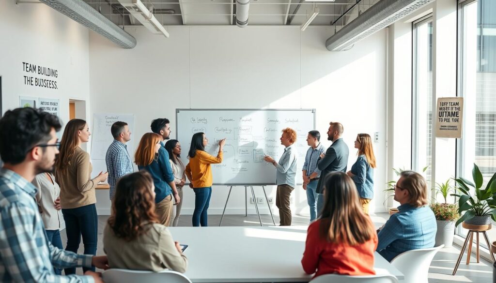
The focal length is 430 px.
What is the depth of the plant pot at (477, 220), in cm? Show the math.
Edges: (464, 221), (491, 219)
True span ≈ 26.6 cm
Apparent span = √((491 - 464)² + (221 - 219)²) = 27 px
Depth = focal length · true span / apparent span = 430 · 26.6 / 27 = 423.6 cm
